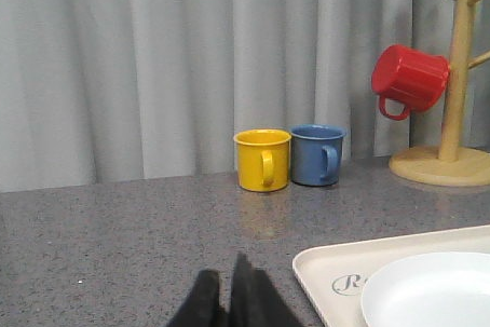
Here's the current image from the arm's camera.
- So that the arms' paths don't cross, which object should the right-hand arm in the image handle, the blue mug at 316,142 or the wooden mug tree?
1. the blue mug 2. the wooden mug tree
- 2.
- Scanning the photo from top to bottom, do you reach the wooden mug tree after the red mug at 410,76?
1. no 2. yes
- 2.
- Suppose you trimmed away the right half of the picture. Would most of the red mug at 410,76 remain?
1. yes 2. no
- 2.
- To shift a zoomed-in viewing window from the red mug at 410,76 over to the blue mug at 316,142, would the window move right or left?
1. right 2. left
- 2.
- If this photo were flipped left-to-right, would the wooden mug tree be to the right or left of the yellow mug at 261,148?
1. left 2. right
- 1.
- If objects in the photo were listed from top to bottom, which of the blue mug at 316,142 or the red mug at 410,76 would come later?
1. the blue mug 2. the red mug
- 1.
